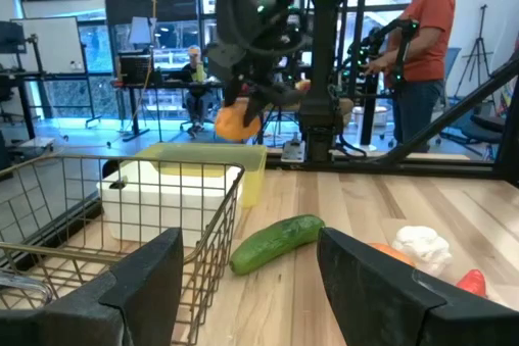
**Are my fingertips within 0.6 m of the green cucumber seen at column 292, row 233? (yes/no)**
Yes

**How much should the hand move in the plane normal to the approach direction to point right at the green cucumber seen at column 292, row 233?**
Right by 0.082 m; down by 0.144 m

